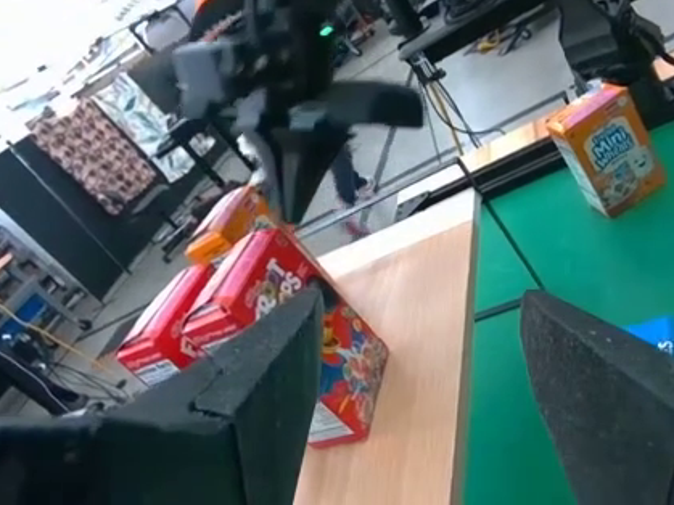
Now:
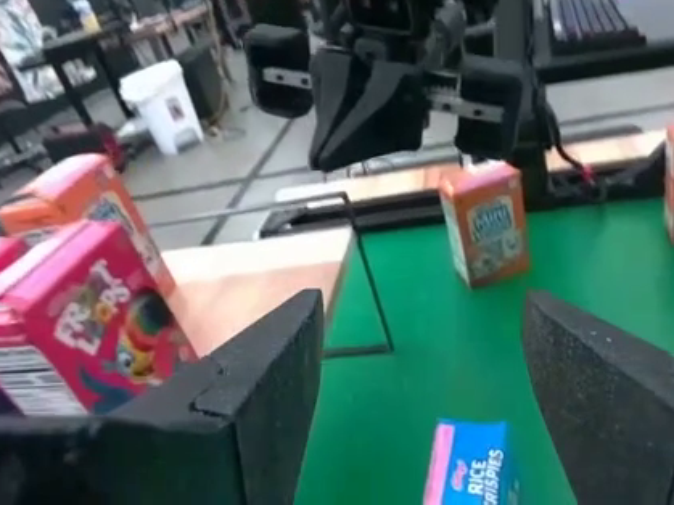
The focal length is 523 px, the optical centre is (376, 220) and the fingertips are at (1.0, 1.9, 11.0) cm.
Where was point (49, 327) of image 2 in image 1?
[250, 315]
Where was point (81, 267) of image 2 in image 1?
[259, 266]
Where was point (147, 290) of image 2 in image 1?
[313, 277]
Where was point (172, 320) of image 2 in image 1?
[340, 299]
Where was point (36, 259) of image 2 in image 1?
[226, 269]
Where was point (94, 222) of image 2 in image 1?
[258, 232]
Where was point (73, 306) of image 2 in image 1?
[262, 297]
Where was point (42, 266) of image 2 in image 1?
[231, 271]
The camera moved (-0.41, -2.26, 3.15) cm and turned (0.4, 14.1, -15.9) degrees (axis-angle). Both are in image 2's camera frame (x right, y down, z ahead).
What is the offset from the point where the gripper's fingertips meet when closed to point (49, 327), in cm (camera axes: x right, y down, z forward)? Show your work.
Same point in image 1: (250, 315)
Lens distortion: small
With the camera's turn undone = (250, 315) rotated by (-0.4, -14.1, 15.9) degrees = (78, 268)
Disparity in y = 268 − 327 = -59 px
Pixels from centre = 268 − 220 = 48 px
Depth = (focal length × move down − pixels from centre × move ahead) ÷ disparity = (523 × (-2.26) − 48 × 3.15) ÷ (-59) = (-1181.98 − 151.2) ÷ (-59) = -1333.18 ÷ (-59) = 22.6 cm
Right of the camera ≈ -14.3 cm
Down from the camera ≈ 4.7 cm
Offset = (right, down, depth) − fingertips = (-14.3, 4.7, 22.6) − (1.0, 1.9, 11.0) = (-15.3, 2.8, 11.6) cm
Between the fingers? no
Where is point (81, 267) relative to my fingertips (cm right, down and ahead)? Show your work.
Same point in image 1: (259, 266)
Lens distortion: small
With the camera's turn undone = (259, 266) rotated by (-0.4, -14.1, 15.9) degrees = (105, 218)
Disparity in y = 218 − 267 = -49 px
Pixels from centre = 218 − 220 = -2 px
Depth = (focal length × move down − pixels from centre × move ahead) ÷ disparity = (523 × (-2.26) − (-2) × 3.15) ÷ (-49) = (-1181.98 − (-6.3)) ÷ (-49) = -1175.68 ÷ (-49) = 24.0 cm
Right of the camera = (x − centre x) × depth ÷ focal length = (81 − 376) × 24.0 ÷ 523 = -13.5 cm
Down from the camera = (y − centre y) × depth ÷ focal length = (267 − 220) × 24.0 ÷ 523 = 2.2 cm
Offset = (right, down, depth) − fingertips = (-13.5, 2.2, 24.0) − (1.0, 1.9, 11.0) = (-14.5, 0.3, 13.0) cm
Between the fingers? no
